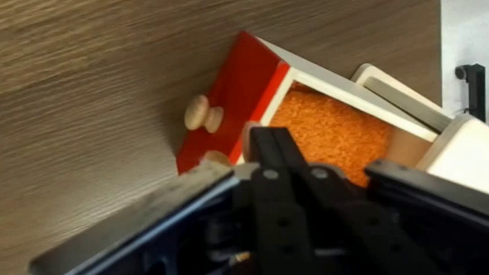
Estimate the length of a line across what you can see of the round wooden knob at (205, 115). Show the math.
Physical span ~ 2.6 cm
Edge pixels: (187, 109), (221, 121)
Span in pixels = sqrt((221 - 187)**2 + (121 - 109)**2) = 36 px
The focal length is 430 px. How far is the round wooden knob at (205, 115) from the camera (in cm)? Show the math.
Depth = focal length * physical span / span in pixels = 430 * 2.6 / 36 = 31.1 cm
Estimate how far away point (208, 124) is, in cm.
29.7
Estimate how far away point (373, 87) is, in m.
0.33
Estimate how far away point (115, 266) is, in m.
0.09
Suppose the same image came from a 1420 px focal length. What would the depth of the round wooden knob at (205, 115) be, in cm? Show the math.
Depth = focal length * physical span / span in pixels = 1420 * 2.6 / 36 = 102.6 cm
